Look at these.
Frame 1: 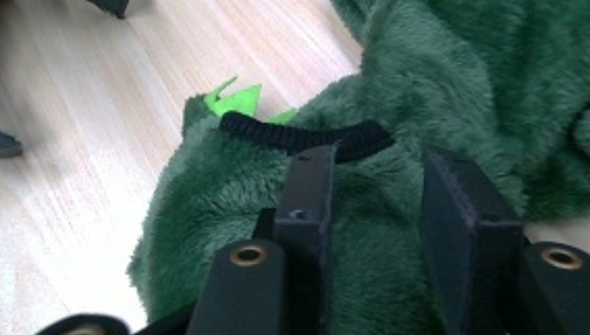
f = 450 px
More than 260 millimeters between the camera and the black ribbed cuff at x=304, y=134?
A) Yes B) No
B)
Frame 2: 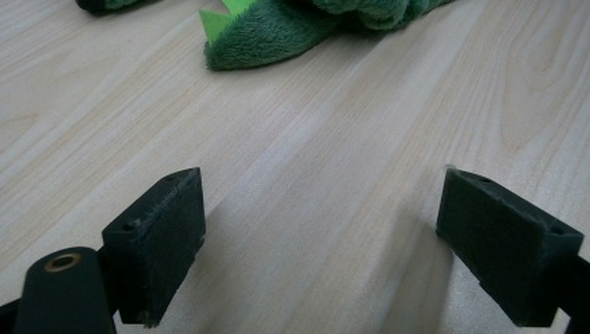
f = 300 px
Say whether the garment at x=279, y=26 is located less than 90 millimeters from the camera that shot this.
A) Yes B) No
B)
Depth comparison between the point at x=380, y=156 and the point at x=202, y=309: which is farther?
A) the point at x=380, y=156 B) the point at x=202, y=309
A)
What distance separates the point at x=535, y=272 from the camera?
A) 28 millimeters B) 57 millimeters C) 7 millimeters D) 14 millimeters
B)
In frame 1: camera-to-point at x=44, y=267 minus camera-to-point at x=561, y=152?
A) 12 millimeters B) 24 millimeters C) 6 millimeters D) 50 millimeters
D)
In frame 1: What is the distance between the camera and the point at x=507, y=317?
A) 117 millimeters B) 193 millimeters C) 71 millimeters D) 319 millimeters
C)
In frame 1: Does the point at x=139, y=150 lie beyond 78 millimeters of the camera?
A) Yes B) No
A)
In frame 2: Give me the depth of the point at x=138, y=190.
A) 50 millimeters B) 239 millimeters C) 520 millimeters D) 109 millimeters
D)
